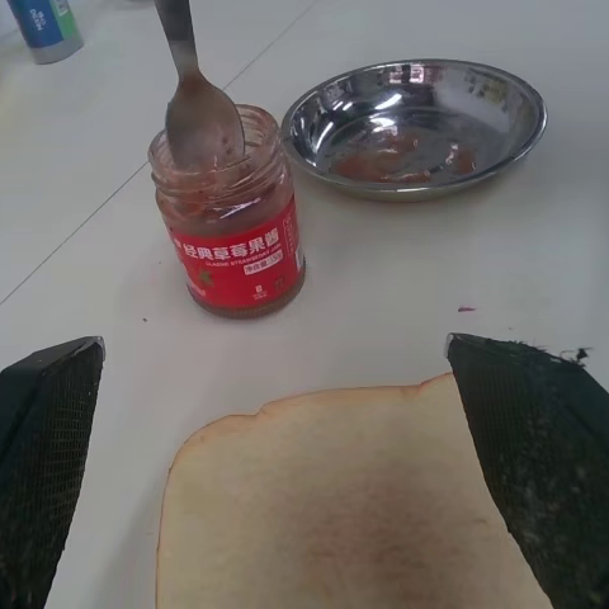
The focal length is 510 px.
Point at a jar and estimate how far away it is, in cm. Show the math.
Location: (230, 216)
Edges: (169, 233), (294, 198)
Span in the image = √((294 - 169)² + (233 - 198)²) = 130 px
Real span ≈ 5.1 cm
Distance from the camera = focal length · real span / span in the image = 510 · 5.1 / 130 = 20.0 cm
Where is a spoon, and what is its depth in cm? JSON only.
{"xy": [202, 123], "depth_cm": 17.9}
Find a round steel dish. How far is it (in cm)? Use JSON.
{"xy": [416, 130], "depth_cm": 30.2}
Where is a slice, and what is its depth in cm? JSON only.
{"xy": [331, 500], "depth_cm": 15.5}
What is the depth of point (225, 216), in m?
0.19
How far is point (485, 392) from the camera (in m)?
0.09
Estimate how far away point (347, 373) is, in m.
0.20
